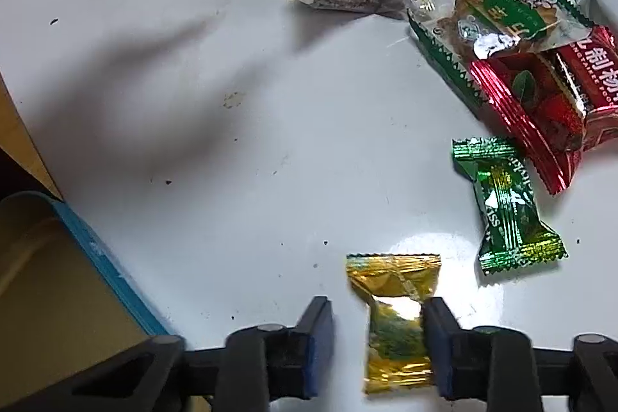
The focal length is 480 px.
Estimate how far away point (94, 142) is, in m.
0.221
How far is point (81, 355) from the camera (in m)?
0.168
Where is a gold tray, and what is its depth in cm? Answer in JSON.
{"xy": [22, 310], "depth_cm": 17.7}
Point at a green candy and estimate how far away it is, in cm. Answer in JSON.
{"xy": [516, 238], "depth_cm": 17.2}
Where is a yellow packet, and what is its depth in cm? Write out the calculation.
Pixel: (395, 284)
Edge pixels: (393, 254), (393, 389)
Apparent size = 389 - 254 = 135 px
Real size ≈ 5.0 cm
Distance from the camera = focal length * real size / apparent size = 480 * 5.0 / 135 = 17.8 cm
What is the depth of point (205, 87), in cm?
22.9
